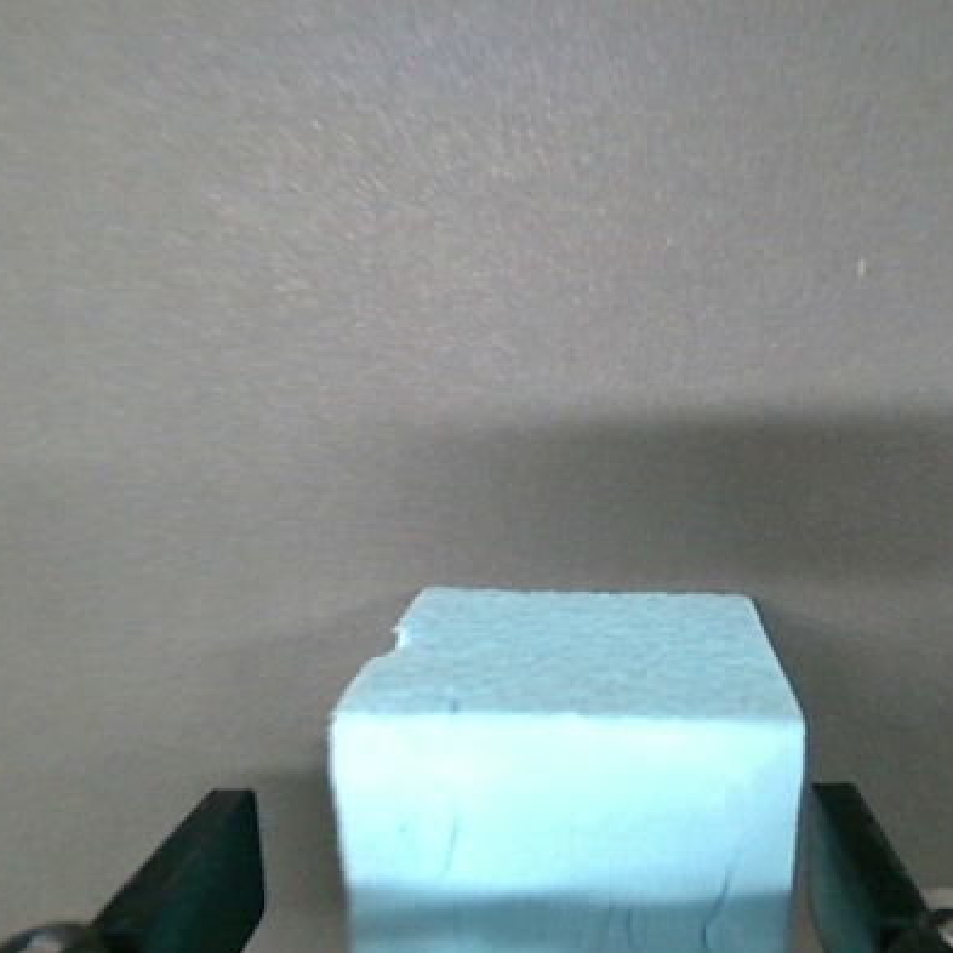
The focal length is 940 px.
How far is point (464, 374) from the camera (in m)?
0.16
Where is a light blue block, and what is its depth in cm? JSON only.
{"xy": [571, 767], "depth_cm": 11.0}
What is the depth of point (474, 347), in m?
0.16
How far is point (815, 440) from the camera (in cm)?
15.8
